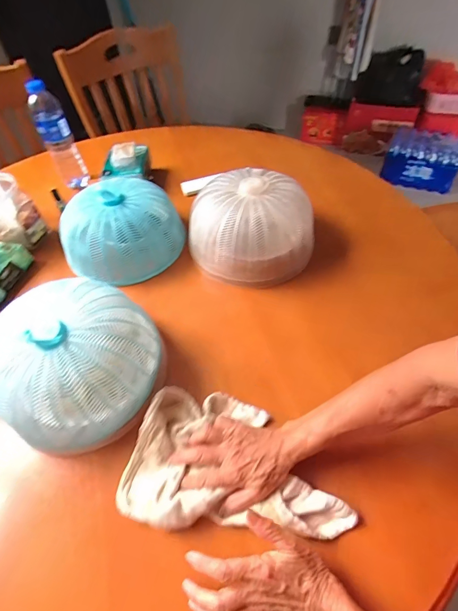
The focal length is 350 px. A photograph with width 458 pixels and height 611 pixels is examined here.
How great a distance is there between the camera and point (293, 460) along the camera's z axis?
1.352ft

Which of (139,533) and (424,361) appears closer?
(424,361)

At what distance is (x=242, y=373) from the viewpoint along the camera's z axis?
1.808ft

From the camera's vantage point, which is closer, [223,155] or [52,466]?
[52,466]

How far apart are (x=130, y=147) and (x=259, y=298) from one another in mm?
487

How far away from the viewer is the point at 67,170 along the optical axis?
2.843ft

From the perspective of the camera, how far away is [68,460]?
47.3 cm

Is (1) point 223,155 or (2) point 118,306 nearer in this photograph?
(2) point 118,306

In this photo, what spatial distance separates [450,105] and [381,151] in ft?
1.373

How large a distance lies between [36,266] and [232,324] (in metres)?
0.419

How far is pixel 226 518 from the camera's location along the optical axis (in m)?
0.414

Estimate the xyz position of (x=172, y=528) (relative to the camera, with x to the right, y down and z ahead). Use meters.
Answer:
(-0.065, 0.258, 0.401)

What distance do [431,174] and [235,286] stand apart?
1838mm

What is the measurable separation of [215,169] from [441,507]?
89.0 centimetres

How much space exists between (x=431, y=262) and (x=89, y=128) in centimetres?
116.7

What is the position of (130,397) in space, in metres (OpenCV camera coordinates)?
(-0.131, 0.124, 0.465)

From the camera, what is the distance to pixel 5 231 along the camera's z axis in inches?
26.78

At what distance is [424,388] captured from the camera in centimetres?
35.7

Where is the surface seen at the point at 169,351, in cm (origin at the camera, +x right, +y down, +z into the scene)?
(-9.9, 7.7, 58.1)

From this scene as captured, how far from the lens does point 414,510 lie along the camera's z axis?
43.5cm

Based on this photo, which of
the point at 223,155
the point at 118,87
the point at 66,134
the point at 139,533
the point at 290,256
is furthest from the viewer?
the point at 118,87

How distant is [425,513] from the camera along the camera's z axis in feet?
1.423

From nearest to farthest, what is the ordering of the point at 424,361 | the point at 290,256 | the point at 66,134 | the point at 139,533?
the point at 424,361 → the point at 139,533 → the point at 290,256 → the point at 66,134
